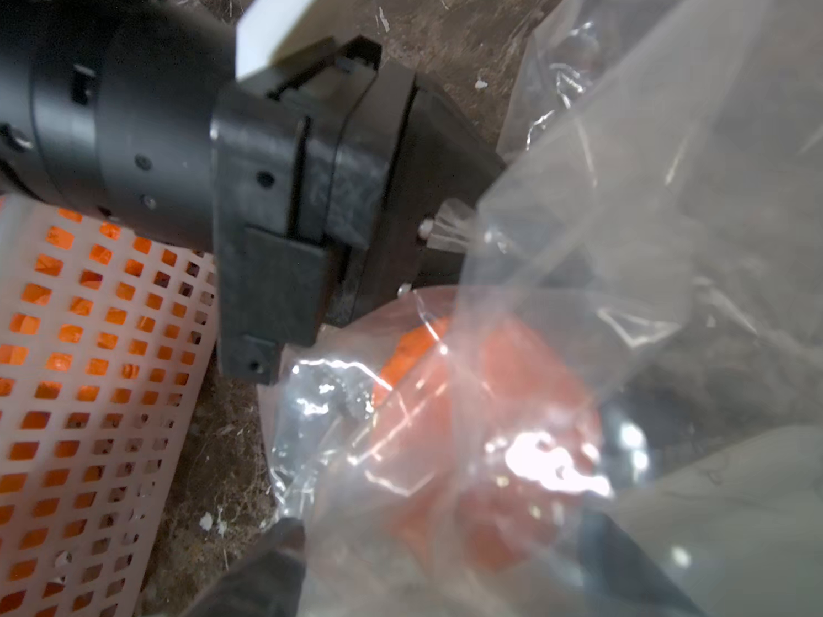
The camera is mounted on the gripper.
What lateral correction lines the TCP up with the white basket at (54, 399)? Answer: left 15 cm
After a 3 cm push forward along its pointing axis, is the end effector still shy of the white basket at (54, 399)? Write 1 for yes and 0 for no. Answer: 1
